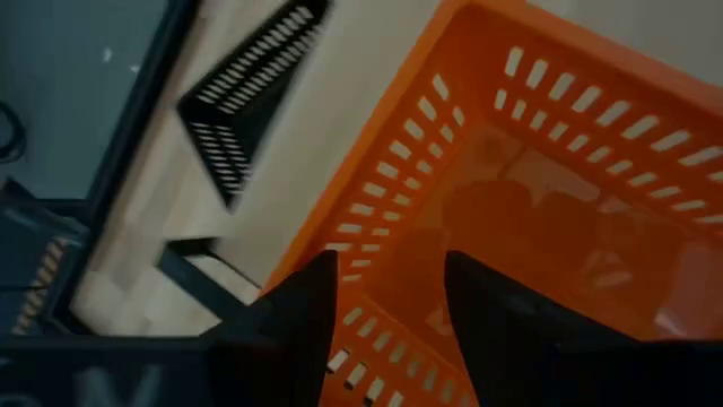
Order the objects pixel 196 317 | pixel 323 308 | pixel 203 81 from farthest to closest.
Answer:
1. pixel 196 317
2. pixel 203 81
3. pixel 323 308

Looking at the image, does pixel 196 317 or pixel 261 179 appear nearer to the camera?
pixel 261 179

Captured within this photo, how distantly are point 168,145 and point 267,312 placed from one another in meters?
0.351

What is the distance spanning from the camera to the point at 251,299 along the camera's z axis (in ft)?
0.570

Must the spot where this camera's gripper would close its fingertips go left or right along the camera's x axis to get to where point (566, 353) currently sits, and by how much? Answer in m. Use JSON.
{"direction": "right", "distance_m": 0.021}

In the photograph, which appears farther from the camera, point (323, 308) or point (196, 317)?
point (196, 317)

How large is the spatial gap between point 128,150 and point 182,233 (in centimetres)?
11.0

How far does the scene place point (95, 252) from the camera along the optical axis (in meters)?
0.387

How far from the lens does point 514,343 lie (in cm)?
6.8

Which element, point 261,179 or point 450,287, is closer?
point 450,287

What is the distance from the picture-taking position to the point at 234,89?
31.6 cm

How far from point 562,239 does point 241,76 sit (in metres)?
0.274

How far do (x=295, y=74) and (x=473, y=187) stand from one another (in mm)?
223

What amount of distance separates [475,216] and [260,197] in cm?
9.8

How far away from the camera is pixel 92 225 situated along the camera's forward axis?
0.382 m

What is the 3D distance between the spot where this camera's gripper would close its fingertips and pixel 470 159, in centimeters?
7.4

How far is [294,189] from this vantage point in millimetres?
168

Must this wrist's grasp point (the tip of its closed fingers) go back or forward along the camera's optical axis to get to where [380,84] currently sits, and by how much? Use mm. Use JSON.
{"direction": "forward", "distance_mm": 49}

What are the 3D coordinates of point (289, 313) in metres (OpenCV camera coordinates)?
(-0.014, 0.020, 0.067)

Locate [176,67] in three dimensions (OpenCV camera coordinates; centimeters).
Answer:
(-18.6, -13.8, 36.0)

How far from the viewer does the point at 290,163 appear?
0.554ft

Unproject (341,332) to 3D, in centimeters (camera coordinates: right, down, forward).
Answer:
(-0.9, 5.2, 15.0)

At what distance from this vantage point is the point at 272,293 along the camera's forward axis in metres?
0.076

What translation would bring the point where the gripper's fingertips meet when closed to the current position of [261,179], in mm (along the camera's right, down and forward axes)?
(-58, -32, 63)

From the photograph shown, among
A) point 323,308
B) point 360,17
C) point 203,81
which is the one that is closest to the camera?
point 323,308

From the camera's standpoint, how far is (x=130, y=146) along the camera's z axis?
0.375 metres

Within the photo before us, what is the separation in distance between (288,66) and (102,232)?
10.56 inches
